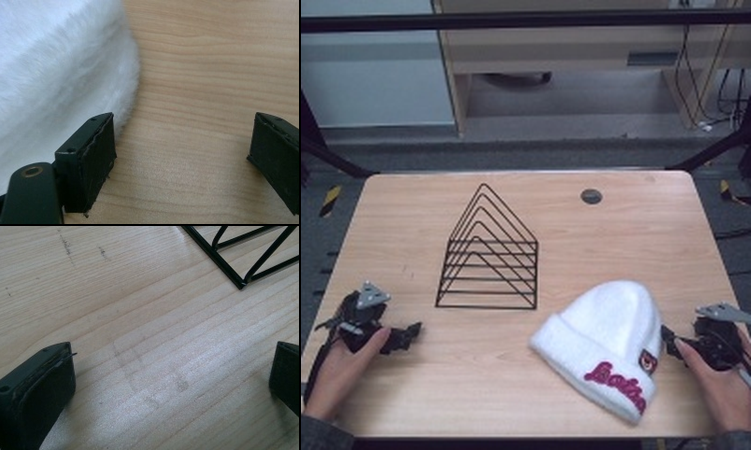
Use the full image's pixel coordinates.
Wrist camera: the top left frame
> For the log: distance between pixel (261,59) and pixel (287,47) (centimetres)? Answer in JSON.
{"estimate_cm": 2.3}
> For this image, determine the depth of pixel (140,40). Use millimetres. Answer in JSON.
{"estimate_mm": 154}
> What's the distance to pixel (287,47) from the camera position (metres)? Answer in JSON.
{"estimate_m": 0.136}
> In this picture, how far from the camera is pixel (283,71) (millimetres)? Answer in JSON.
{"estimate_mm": 127}
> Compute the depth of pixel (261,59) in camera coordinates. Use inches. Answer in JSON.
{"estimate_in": 5.3}
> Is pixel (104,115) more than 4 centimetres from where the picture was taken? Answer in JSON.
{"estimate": true}
